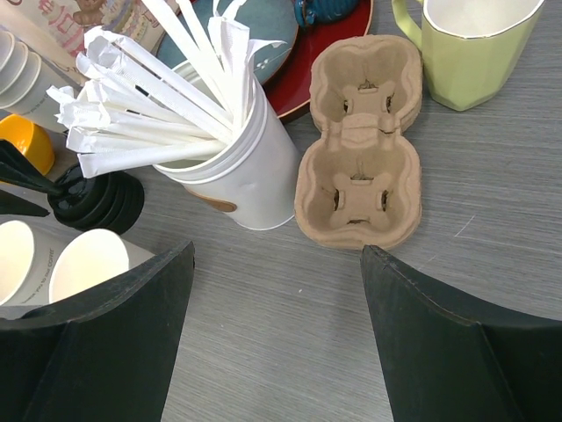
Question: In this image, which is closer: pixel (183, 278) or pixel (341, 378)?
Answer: pixel (183, 278)

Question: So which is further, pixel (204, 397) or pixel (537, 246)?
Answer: pixel (204, 397)

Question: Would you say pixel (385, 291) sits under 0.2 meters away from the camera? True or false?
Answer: true

